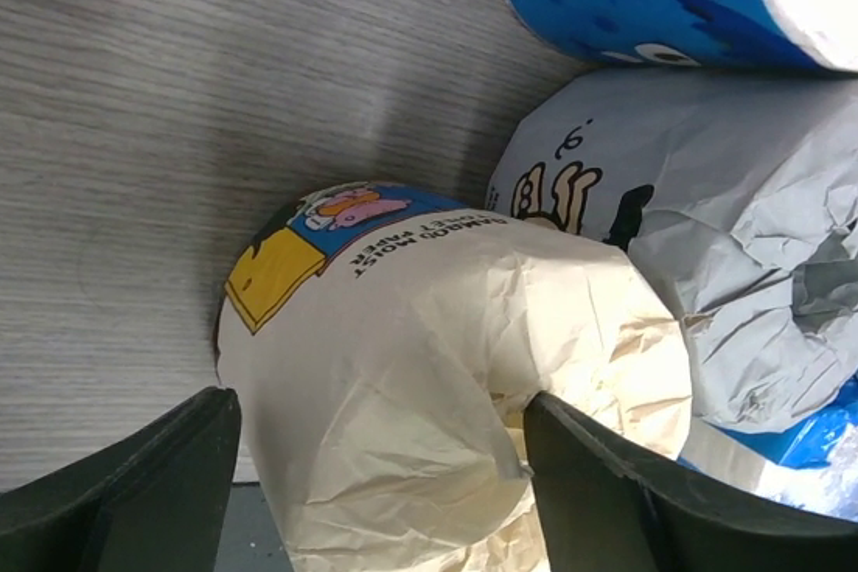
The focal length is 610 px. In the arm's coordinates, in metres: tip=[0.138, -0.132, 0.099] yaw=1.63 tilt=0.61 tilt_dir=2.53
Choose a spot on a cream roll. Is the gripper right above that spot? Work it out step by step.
Cream roll: pixel (408, 330)
Going straight down, the gripper lands at: (379, 407)
Offset right in the image ~ 0.001 m
Offset up in the image ~ 0.026 m
Image right, in the arm's axes = (cos(yaw), sin(yaw)) = (cos(1.63), sin(1.63)) = (-0.059, 0.998)
Image up, in the arm's axes = (-sin(yaw), cos(yaw)) = (-0.998, -0.059)
Move = offset right * image right + offset up * image up = 0.001 * (-0.059, 0.998) + 0.026 * (-0.998, -0.059) = (-0.026, -0.001) m
New position = tip + move = (0.138, -0.132) + (-0.026, -0.001) = (0.112, -0.133) m
Distance to move = sqrt((-0.026)**2 + (-0.001)**2) = 0.026 m
Lined up (within 0.02 m)? 0.026 >= 0.02, so no
